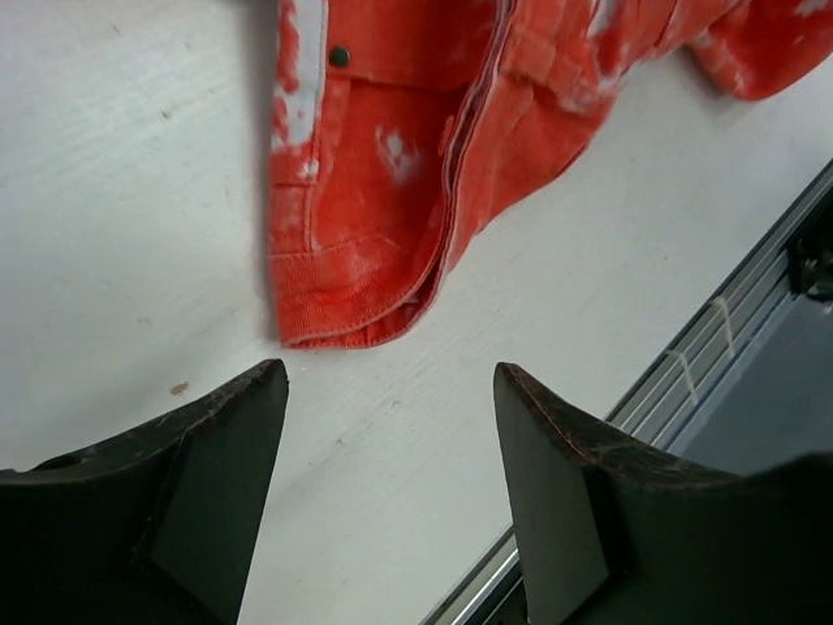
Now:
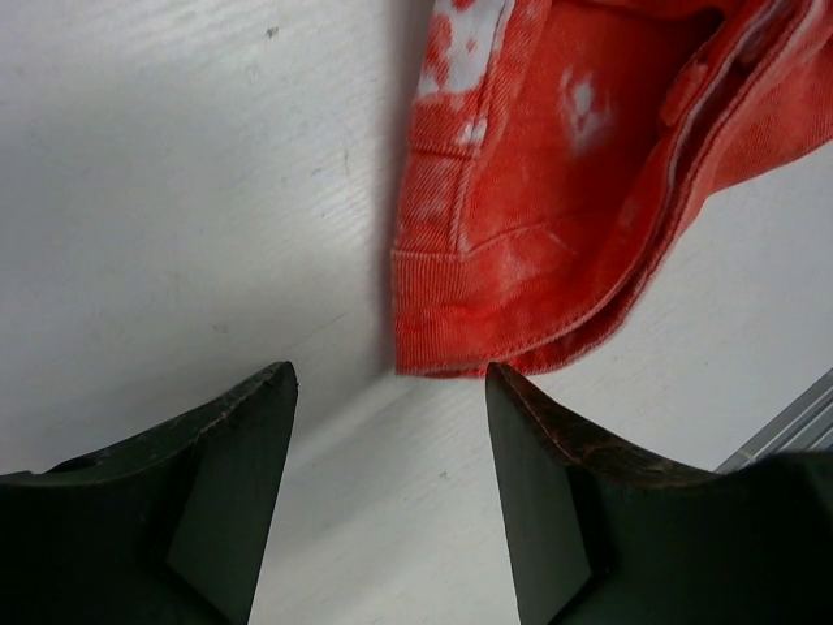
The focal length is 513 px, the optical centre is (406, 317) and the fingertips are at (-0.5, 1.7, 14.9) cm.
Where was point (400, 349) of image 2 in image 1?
[281, 327]
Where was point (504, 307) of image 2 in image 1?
[357, 293]
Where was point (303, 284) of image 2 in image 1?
[205, 285]
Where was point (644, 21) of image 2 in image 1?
[432, 94]
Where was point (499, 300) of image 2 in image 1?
[353, 287]
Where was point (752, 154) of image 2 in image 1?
[524, 174]
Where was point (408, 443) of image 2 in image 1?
[305, 413]
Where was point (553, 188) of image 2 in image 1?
[385, 208]
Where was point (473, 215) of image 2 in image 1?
[320, 225]
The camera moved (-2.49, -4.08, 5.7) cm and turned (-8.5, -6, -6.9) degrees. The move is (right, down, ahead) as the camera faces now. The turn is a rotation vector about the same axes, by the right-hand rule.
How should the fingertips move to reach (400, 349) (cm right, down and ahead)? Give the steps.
In image 1: (281, 327)
Lens distortion: small
With the camera's turn undone = (281, 327) rotated by (8.5, 6, 6.9) degrees = (340, 239)
Shift in y = 239 - 349 = -110 px
Pixels from centre = 239 - 317 = -78 px
Depth = (focal length × move down - pixels from centre × move ahead) / shift = (513 × (-4.08) - (-78) × 5.7) / (-110) = (-2093.04 - (-444.6)) / (-110) = -1648.44 / (-110) = 15.0 cm
Right of the camera = (x - centre x) × depth / focal length = (400 - 406) × 15.0 / 513 = -0.2 cm
Down from the camera = (y - centre y) × depth / focal length = (349 - 317) × 15.0 / 513 = 0.9 cm
Offset = (right, down, depth) - fingertips = (-0.2, 0.9, 15.0) - (-0.5, 1.7, 14.9) = (0.3, -0.8, 0.1) cm
Would the fingertips close on that exact spot? maybe
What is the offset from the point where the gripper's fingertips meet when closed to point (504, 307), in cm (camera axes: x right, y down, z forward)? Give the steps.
In image 1: (357, 293)
Lens distortion: small
With the camera's turn undone = (357, 293) rotated by (8.5, 6, 6.9) degrees = (418, 213)
Shift in y = 213 - 307 = -94 px
Pixels from centre = 213 - 317 = -104 px
Depth = (focal length × move down - pixels from centre × move ahead) / shift = (513 × (-4.08) - (-104) × 5.7) / (-94) = (-2093.04 - (-592.8)) / (-94) = -1500.24 / (-94) = 16.0 cm
Right of the camera = (x - centre x) × depth / focal length = (504 - 406) × 16.0 / 513 = 3.1 cm
Down from the camera = (y - centre y) × depth / focal length = (307 - 317) × 16.0 / 513 = -0.3 cm
Offset = (right, down, depth) - fingertips = (3.1, -0.3, 16.0) - (-0.5, 1.7, 14.9) = (3.6, -2.0, 1.1) cm
Would the fingertips close on that exact spot? no
